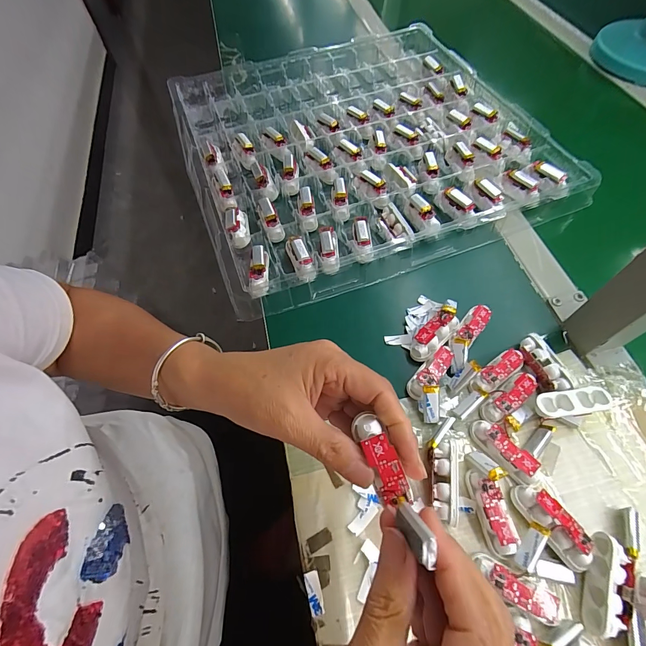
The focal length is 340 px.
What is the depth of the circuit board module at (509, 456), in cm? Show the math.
Edges: (474, 422), (538, 481)
Real span ≈ 7.3 cm
Span in pixels = √((538 - 474)² + (481 - 422)²) = 87 px
Distance = focal length · real span / span in pixels = 340 · 7.3 / 87 = 28.5 cm
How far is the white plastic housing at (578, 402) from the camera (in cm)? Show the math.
Edges: (535, 408), (611, 397)
Real span ≈ 6.6 cm
Span in pixels = √((611 - 535)² + (408 - 397)²) = 77 px
Distance = focal length · real span / span in pixels = 340 · 6.6 / 77 = 29.1 cm
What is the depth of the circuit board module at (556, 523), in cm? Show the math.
Edges: (513, 486), (587, 569)
Real span ≈ 8.4 cm
Span in pixels = √((587 - 513)² + (569 - 486)²) = 111 px
Distance = focal length · real span / span in pixels = 340 · 8.4 / 111 = 25.7 cm
